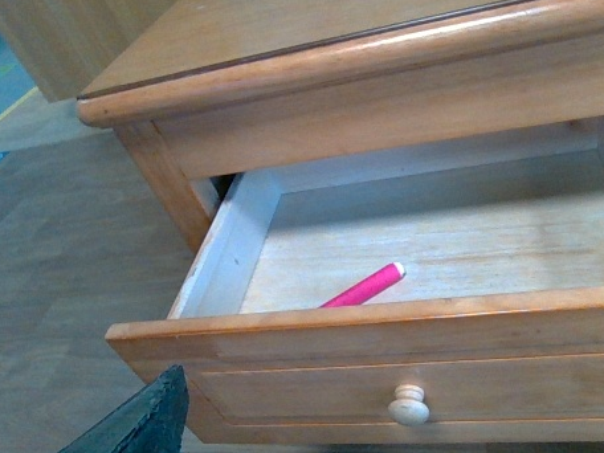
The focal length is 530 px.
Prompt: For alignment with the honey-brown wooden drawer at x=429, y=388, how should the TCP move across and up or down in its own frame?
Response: Move 4.0 centimeters right and 16.2 centimeters down.

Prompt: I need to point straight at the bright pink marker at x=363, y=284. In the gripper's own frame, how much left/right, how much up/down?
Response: Move the gripper 0.2 centimeters right and 17.2 centimeters down.

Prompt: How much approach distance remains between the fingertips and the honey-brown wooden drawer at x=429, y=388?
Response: About 16.7 centimeters along the axis.

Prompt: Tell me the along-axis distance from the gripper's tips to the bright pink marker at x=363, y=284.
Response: Close to 30.3 centimeters.

